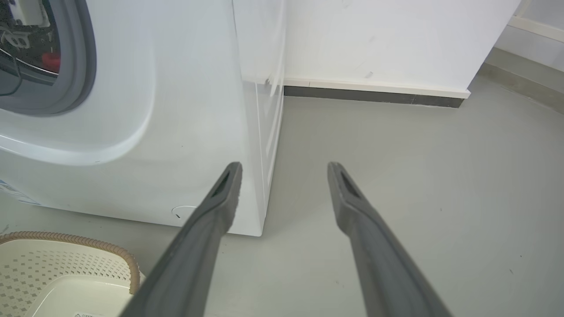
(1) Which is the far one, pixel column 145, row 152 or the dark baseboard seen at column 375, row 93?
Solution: the dark baseboard seen at column 375, row 93
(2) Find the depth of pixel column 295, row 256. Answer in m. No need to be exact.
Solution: ~0.47 m
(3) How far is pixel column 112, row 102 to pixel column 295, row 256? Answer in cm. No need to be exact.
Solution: ~42 cm
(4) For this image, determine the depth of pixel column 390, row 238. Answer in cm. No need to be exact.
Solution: ~7 cm
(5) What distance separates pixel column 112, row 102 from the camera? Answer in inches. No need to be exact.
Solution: ~10 in
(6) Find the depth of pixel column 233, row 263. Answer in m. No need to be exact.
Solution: ~0.45 m
